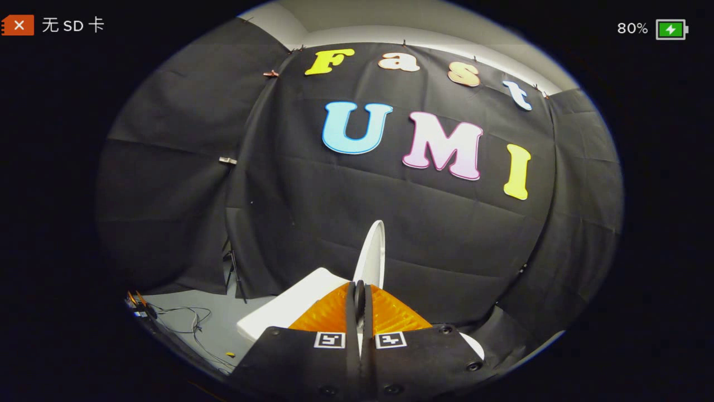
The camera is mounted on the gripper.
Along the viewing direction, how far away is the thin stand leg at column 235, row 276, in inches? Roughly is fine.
34in
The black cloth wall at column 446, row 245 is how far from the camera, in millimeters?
704mm
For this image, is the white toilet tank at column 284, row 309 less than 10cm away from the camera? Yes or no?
no
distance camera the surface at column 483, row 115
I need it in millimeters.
645mm
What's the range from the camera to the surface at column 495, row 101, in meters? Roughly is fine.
0.62m
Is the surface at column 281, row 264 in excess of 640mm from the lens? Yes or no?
yes
